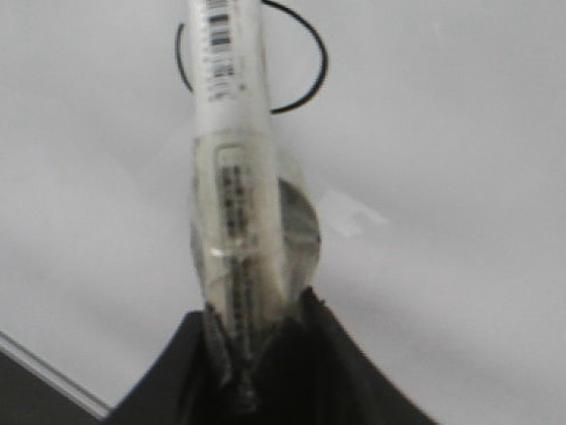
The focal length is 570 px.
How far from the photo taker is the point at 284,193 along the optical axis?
113 mm

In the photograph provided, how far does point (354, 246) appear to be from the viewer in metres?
0.20

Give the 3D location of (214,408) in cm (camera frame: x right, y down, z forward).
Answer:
(-1.0, 2.8, 8.1)

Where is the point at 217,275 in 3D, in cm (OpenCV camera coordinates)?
(-1.2, 1.1, 10.4)

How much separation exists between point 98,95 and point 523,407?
0.19 meters

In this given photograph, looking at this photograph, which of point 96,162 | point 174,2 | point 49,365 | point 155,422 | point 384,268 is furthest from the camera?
point 49,365

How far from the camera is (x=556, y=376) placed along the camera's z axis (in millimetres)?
195

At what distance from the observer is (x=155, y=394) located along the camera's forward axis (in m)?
0.08

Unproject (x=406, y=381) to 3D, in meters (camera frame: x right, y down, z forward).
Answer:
(0.047, 0.065, 0.224)

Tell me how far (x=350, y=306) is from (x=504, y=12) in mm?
115

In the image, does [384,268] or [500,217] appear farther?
[384,268]

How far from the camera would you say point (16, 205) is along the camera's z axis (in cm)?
27.1

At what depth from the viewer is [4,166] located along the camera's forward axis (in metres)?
0.26

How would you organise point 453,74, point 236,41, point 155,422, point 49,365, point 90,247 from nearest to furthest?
point 155,422, point 236,41, point 453,74, point 90,247, point 49,365

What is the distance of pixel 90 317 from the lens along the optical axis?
295mm

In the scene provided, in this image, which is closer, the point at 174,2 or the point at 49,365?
the point at 174,2

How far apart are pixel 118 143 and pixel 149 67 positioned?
0.04m

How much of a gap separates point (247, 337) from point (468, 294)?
4.51 inches

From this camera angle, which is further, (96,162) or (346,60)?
(96,162)

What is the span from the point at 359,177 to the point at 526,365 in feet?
0.28

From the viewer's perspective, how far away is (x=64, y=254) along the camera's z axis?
0.28 metres

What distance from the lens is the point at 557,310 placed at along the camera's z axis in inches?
7.17

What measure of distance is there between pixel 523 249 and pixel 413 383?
0.245 feet
